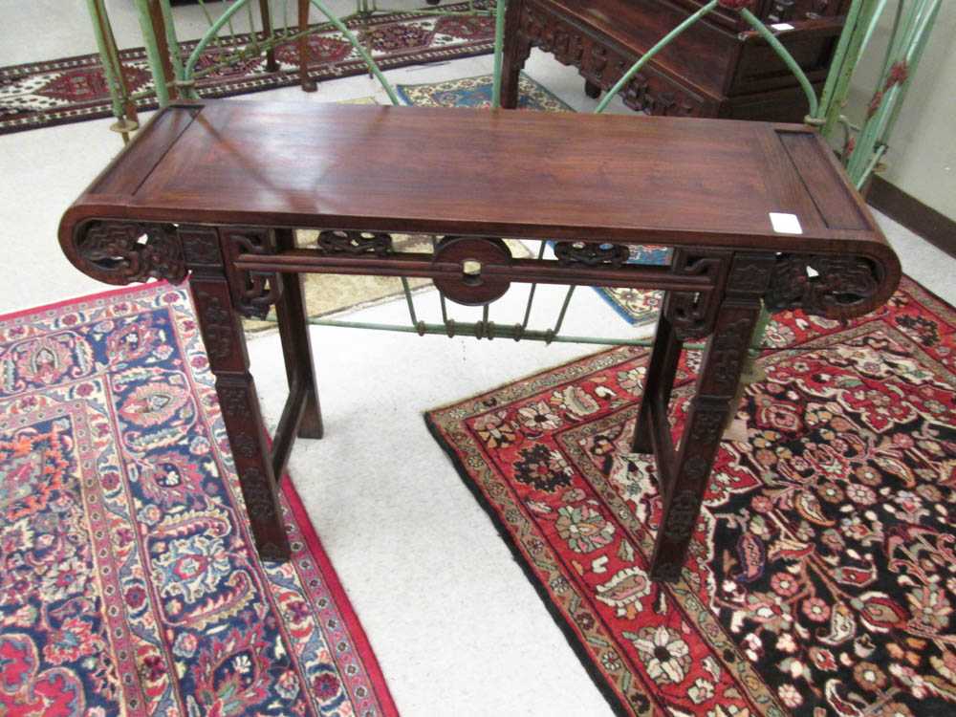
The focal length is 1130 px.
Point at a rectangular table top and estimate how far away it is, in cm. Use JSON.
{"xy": [487, 175], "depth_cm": 167.4}
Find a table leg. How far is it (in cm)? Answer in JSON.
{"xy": [703, 433], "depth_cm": 181.6}
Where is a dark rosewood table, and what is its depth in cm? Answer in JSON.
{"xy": [478, 199], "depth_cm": 161.2}
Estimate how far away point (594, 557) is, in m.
2.10
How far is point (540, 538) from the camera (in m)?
2.13
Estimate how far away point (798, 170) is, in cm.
172.7
